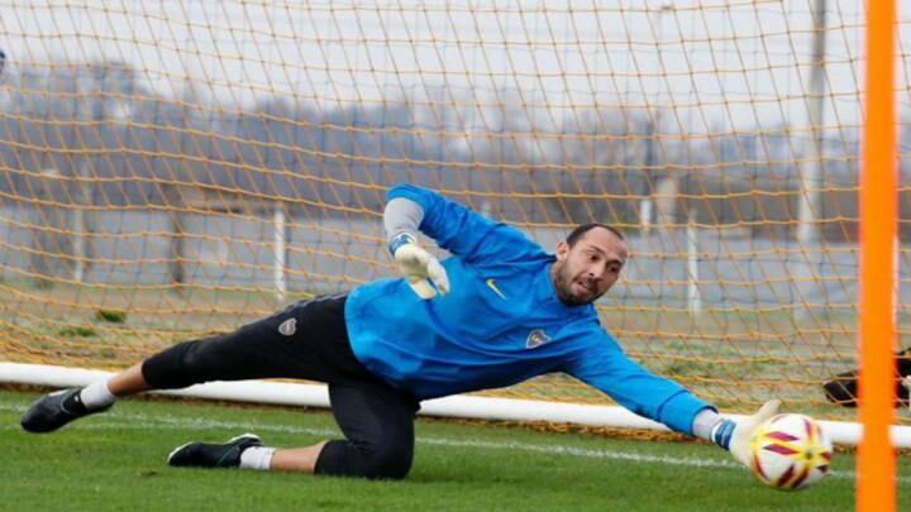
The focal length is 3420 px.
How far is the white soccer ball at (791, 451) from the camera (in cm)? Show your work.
Edge pixels: (749, 450), (833, 450)
Real span ≈ 25.1 cm
Span in the image = 833 − 749 = 84 px
Distance from the camera = focal length × real span ÷ span in the image = 3420 × 25.1 ÷ 84 = 1021.9 cm
